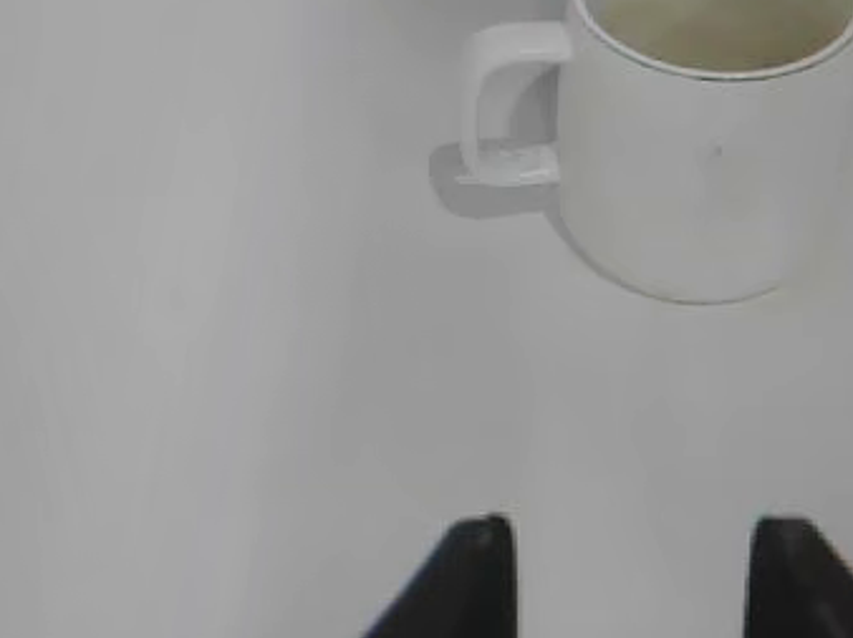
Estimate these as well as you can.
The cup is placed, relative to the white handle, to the right in this shot.
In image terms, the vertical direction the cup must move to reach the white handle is up.
